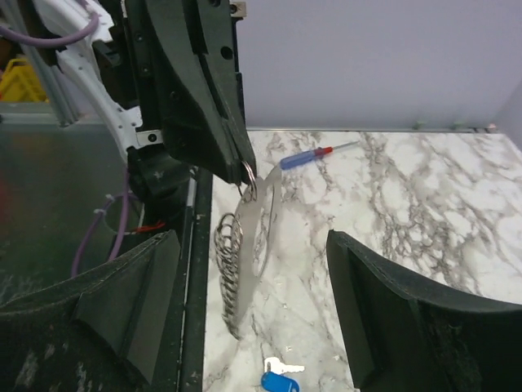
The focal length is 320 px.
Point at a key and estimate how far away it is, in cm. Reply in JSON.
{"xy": [274, 365], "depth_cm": 41.3}
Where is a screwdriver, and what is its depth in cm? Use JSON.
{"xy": [302, 158], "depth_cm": 66.1}
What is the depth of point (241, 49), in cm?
64.6
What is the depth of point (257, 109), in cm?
75.5
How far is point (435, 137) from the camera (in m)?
0.755
